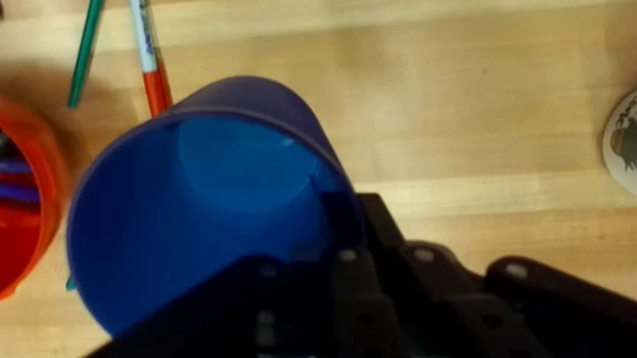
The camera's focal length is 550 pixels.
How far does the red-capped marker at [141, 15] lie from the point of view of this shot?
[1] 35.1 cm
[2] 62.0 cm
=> [1] 35.1 cm
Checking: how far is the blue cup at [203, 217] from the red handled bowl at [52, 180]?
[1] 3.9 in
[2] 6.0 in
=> [2] 6.0 in
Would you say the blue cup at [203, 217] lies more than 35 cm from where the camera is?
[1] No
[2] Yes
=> [1] No
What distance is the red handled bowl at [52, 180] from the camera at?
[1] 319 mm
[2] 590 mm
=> [1] 319 mm
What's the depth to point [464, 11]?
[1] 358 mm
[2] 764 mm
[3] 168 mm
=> [1] 358 mm
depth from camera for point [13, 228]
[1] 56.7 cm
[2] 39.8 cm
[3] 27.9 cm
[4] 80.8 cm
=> [2] 39.8 cm
